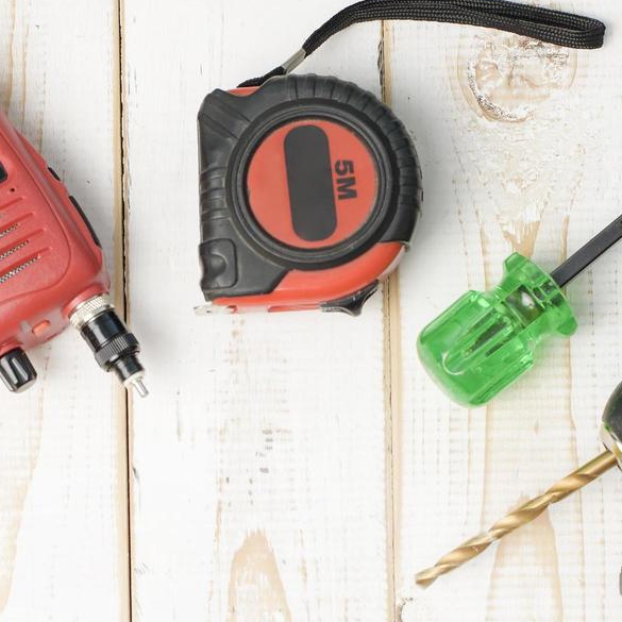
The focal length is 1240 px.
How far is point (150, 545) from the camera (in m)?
0.40
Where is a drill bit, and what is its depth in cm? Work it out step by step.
Location: (520, 517)
Edge pixels: (418, 583), (615, 455)
Apparent size = sqrt((615 - 418)**2 + (583 - 455)**2) = 235 px
Physical size ~ 7.4 cm
Depth = focal length * physical size / apparent size = 1240 * 7.4 / 235 = 39.0 cm
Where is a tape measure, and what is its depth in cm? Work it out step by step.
Location: (328, 167)
Edge pixels: (202, 292), (493, 2)
Apparent size = sqrt((493 - 202)**2 + (292 - 2)**2) = 411 px
Physical size ~ 12.2 cm
Depth = focal length * physical size / apparent size = 1240 * 12.2 / 411 = 36.8 cm
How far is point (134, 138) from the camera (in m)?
0.40
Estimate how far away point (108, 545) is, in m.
0.40
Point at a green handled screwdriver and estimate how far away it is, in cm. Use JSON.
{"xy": [509, 320], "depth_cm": 37.8}
